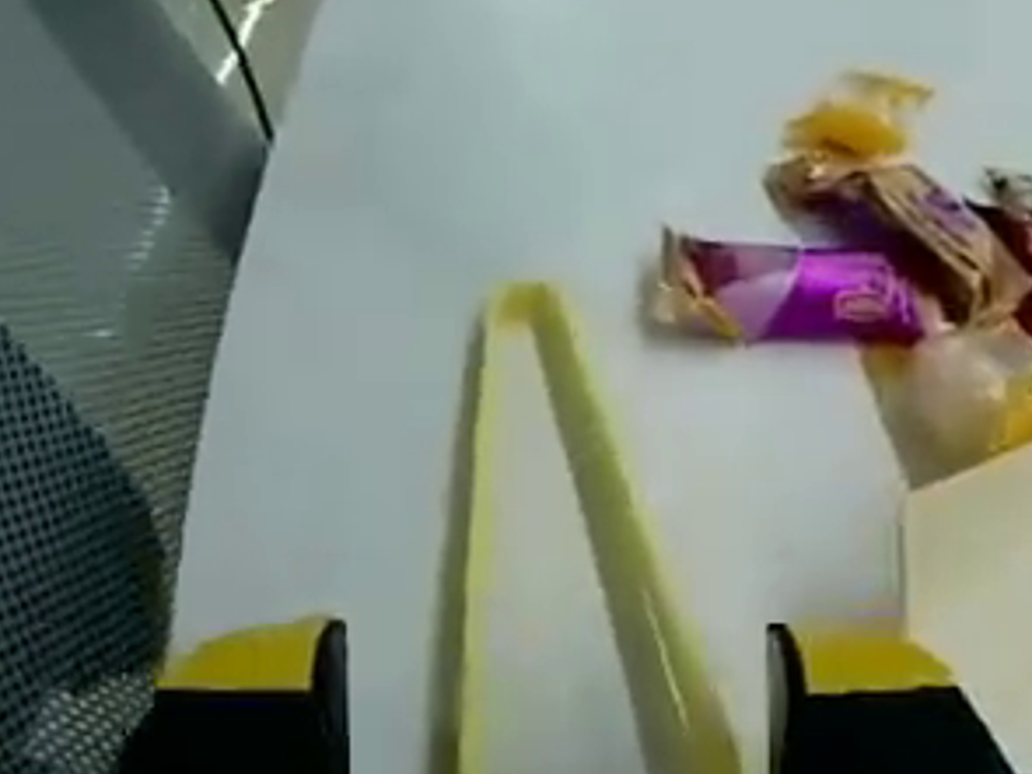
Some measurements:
Prompt: Teleop here, how wide is the purple packet at pixel (x=725, y=288) so I can set the jaws? Use a full sentence.
Response: A gripper closing on the purple packet at pixel (x=725, y=288) needs an opening of about 25 mm.

